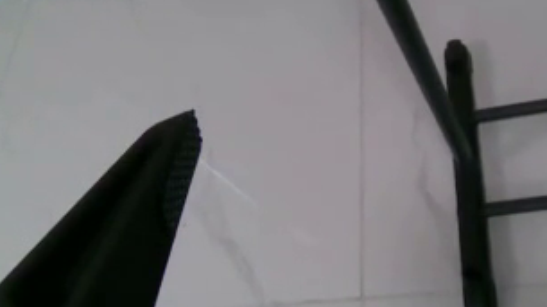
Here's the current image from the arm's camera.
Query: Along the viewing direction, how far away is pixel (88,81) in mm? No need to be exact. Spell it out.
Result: one thousand one hundred ninety-eight millimetres
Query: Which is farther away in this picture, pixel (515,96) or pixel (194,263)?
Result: pixel (194,263)
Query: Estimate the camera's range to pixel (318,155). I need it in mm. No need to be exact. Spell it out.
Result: nine hundred six millimetres
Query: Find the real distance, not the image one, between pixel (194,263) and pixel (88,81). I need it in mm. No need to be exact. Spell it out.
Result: four hundred seventy millimetres
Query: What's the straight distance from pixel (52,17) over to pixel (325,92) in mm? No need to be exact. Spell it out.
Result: six hundred ninety millimetres
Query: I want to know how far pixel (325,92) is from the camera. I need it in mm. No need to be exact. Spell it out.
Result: nine hundred forty-seven millimetres
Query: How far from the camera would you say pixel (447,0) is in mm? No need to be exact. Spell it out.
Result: nine hundred fourteen millimetres
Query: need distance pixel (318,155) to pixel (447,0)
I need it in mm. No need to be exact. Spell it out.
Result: three hundred twenty-eight millimetres
